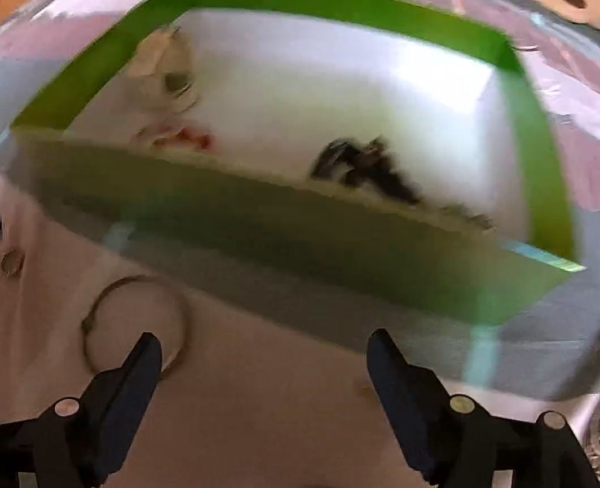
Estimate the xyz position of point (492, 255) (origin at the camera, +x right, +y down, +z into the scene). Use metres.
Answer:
(0.069, 0.004, 0.110)

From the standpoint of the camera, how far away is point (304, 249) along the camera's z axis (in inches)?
5.81

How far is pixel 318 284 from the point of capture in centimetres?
17.2

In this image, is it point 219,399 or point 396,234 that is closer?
point 396,234

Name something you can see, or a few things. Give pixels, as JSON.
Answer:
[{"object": "dark bracelet", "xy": [361, 164]}, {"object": "cream watch", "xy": [164, 70]}, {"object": "thin bangle", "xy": [134, 320]}]

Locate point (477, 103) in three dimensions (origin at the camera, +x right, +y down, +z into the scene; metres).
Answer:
(0.155, -0.119, 0.253)

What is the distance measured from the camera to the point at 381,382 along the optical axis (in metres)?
0.101

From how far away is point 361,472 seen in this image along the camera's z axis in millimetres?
129

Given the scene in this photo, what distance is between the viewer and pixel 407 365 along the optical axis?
9.3cm

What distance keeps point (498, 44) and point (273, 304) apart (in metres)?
0.252

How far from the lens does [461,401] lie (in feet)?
0.248

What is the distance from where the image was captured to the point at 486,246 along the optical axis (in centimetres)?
10.7

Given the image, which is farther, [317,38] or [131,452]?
[317,38]

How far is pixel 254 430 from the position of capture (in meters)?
0.137

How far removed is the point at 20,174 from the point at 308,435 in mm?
269

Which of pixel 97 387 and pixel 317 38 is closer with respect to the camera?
pixel 97 387

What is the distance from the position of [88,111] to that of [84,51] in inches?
1.67

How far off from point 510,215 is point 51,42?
0.535 metres
